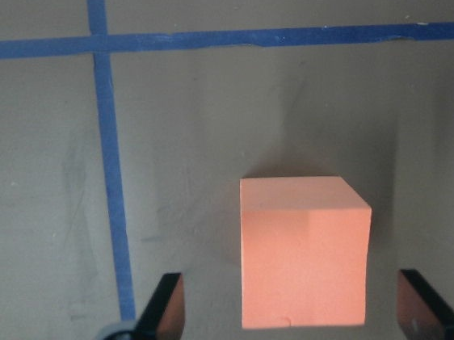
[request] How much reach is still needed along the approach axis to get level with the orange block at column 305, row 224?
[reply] about 0.6 in
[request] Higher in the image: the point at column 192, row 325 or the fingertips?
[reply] the fingertips
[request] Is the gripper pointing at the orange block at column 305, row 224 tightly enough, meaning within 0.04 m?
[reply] yes
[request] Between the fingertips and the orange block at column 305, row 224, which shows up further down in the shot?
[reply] the fingertips
